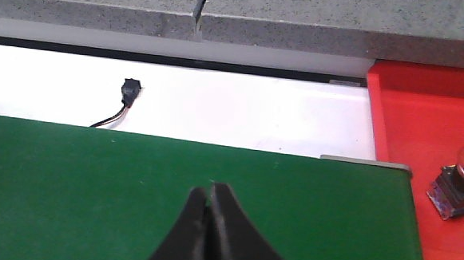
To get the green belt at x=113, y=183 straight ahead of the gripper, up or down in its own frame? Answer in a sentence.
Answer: Move down.
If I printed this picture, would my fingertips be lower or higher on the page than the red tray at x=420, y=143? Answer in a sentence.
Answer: In the picture, the fingertips appear lower than the red tray at x=420, y=143.
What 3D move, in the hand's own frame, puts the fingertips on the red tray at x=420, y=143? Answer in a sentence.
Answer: Move the gripper 23.8 cm to the right, 12.3 cm down and 31.1 cm forward.
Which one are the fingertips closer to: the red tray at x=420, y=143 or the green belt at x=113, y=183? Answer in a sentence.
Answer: Closest is the green belt.
